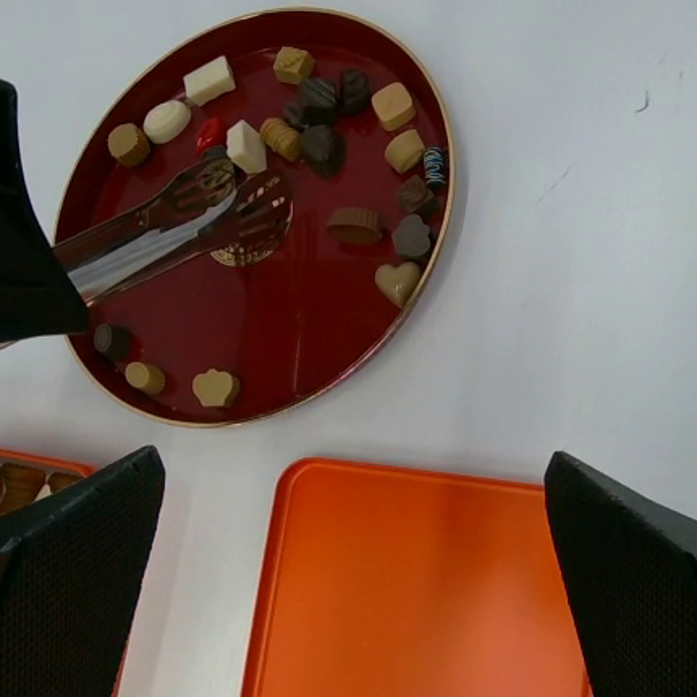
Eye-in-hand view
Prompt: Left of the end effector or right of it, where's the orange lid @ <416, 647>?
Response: right

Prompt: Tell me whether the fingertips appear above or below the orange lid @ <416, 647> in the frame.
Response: above

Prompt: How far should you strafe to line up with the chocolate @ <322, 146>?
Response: 2.5 centimeters left

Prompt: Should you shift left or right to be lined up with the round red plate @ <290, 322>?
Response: left

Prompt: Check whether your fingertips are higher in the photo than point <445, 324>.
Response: no

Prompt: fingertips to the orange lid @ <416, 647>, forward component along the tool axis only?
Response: about 2.9 centimeters

